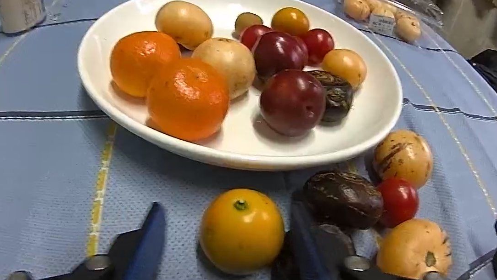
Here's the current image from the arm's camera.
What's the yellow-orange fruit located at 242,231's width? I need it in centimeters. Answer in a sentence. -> The true width of the yellow-orange fruit located at 242,231 is 3.6 centimeters.
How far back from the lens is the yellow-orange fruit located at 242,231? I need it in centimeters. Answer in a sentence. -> In camera coordinates, the yellow-orange fruit located at 242,231 has a depth of 10.5 centimeters.
